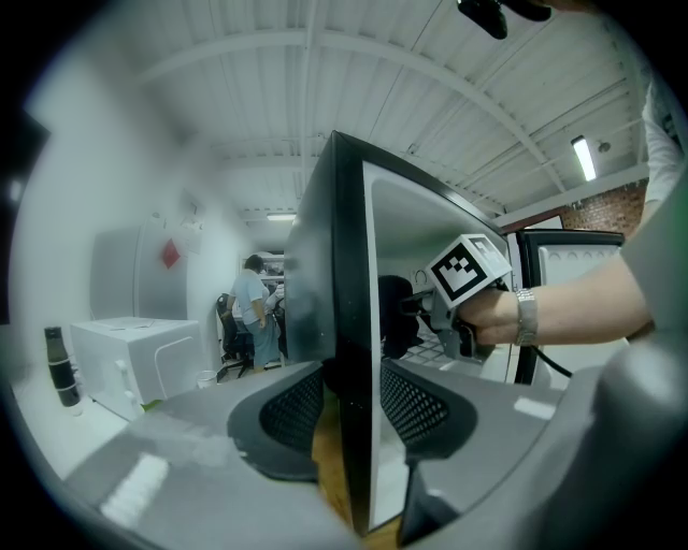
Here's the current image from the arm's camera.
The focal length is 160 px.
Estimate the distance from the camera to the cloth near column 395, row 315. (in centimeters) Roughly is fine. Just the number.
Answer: 28
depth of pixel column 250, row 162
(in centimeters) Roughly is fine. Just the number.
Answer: 174
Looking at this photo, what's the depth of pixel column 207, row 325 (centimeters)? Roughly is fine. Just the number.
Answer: 174
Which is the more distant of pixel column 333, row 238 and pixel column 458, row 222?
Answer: pixel column 458, row 222
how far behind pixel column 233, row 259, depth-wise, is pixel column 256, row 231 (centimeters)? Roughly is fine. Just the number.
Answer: 79
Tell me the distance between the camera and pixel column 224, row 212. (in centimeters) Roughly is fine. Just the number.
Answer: 223
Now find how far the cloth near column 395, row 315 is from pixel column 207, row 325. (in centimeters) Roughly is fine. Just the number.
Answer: 257
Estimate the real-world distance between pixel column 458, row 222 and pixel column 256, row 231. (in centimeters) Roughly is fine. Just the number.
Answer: 433
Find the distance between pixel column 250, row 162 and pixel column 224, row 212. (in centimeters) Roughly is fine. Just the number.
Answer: 103
